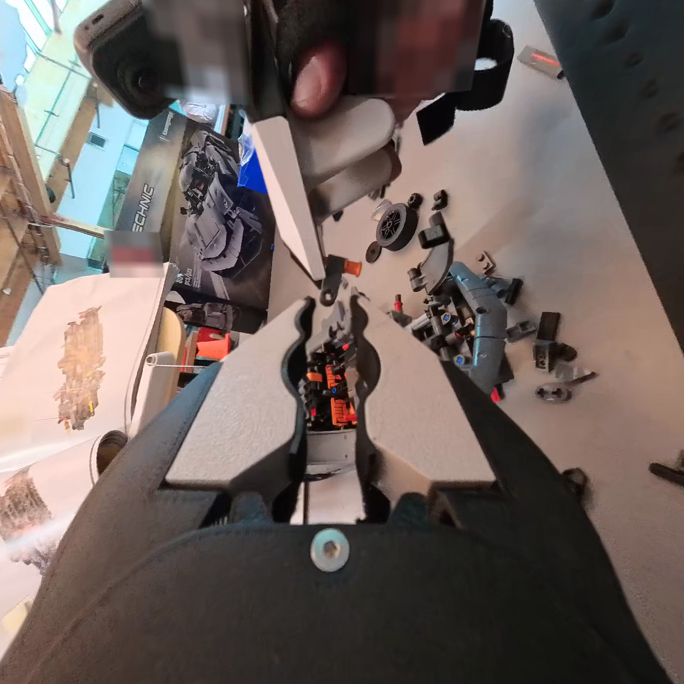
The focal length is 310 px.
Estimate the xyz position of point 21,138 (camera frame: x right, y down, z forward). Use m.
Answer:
(-4.602, -2.930, 4.251)

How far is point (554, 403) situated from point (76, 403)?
42.3 centimetres

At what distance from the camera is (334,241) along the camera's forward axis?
41.2cm

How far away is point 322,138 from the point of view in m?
0.129

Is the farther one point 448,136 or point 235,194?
point 235,194

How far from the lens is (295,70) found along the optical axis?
117mm

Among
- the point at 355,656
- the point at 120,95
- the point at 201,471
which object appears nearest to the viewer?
the point at 355,656

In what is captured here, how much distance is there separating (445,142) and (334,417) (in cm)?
25.9

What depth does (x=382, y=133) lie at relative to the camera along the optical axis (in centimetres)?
12.8

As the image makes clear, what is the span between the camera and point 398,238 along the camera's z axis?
0.925ft

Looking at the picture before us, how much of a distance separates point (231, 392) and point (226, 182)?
2.174ft

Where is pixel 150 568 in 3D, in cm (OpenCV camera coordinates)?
(-2.9, 3.4, 4.8)

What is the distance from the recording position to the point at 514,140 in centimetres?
21.6

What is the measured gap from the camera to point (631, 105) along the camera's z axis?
5.81 inches

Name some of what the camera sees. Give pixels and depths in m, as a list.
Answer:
- small wheel (396, 227): 0.288 m
- blue-grey sub-assembly (481, 322): 0.176 m
- grey table (546, 209): 0.190 m

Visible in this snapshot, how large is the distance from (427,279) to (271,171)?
13.5cm

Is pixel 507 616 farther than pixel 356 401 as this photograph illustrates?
No

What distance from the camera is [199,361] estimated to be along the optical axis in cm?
198.5
